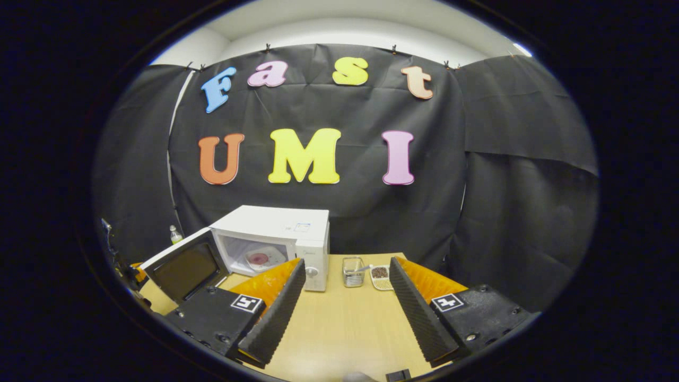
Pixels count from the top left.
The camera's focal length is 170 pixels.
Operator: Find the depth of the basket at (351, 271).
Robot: 594 millimeters
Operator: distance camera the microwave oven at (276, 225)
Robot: 561 millimeters
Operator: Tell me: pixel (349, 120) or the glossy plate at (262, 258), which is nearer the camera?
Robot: the glossy plate at (262, 258)
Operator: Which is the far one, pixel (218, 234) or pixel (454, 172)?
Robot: pixel (454, 172)
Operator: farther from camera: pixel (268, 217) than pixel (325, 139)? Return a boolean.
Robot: false
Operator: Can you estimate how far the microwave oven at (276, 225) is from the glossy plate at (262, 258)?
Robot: 180 millimeters
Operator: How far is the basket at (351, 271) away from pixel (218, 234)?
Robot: 521 millimeters
